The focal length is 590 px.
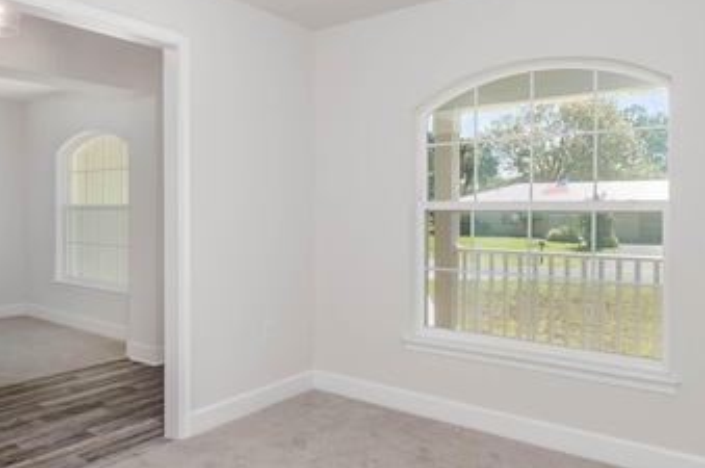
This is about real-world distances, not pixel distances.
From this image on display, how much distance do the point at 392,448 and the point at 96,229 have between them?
4204mm

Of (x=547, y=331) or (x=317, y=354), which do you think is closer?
(x=547, y=331)

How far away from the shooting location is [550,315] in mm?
3406

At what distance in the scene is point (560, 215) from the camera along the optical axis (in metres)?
3.35

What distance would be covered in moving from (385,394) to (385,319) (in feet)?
1.53

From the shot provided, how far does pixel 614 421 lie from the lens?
3117 millimetres

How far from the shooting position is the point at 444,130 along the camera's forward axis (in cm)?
372

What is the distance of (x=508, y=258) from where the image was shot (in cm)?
353

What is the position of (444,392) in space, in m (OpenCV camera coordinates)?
(0.51, 0.92, 3.62)

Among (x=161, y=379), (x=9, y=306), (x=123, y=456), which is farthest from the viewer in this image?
(x=9, y=306)

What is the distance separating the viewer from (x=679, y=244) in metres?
2.95

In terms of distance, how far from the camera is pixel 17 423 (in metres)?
3.32

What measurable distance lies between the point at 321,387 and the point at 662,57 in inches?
109

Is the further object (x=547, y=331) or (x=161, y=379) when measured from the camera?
(x=161, y=379)

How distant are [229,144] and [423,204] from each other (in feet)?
4.05

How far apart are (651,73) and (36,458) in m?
3.56

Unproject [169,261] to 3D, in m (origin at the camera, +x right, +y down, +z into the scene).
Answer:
(-1.03, 0.15, 3.20)

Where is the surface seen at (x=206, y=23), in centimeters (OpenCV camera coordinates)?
(-84, -120, 327)

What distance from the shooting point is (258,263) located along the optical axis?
3.68m

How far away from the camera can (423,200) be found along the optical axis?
3.73 m

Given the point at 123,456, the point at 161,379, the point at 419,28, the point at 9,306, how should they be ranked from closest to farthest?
the point at 123,456 → the point at 419,28 → the point at 161,379 → the point at 9,306

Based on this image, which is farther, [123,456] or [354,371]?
[354,371]

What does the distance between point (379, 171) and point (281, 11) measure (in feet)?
3.88
